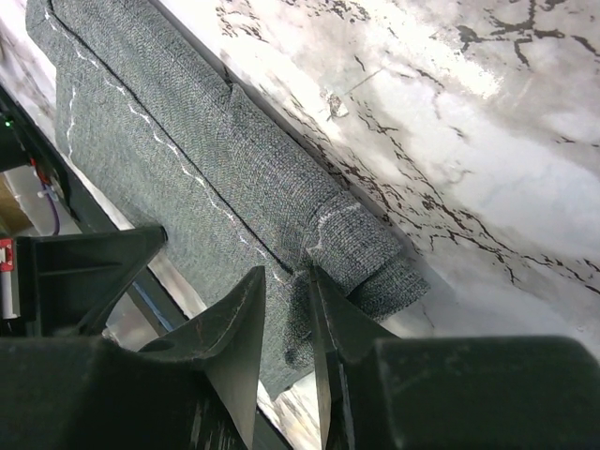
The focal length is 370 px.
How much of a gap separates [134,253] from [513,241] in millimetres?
233

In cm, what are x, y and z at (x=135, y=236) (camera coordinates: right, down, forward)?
(-11.5, 0.7, 25.3)

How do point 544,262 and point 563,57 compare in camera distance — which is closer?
point 563,57

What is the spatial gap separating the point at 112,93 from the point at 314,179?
0.433 feet

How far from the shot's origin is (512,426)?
0.029 metres

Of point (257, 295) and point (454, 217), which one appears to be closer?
point (454, 217)

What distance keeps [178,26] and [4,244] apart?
17.6cm

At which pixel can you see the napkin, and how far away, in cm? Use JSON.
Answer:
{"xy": [187, 141], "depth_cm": 16.3}

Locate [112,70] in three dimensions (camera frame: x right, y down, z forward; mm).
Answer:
(-95, -78, 182)

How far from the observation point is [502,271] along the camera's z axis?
10.1 cm

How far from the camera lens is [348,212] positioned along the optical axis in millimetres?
119

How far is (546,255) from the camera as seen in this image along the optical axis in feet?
0.296

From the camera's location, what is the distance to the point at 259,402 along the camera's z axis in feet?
1.008

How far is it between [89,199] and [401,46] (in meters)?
0.398

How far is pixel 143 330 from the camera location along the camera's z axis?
51.3 cm

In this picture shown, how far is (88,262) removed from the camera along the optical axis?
24.7cm

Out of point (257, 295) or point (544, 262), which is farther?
point (257, 295)

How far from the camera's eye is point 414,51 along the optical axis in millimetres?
90
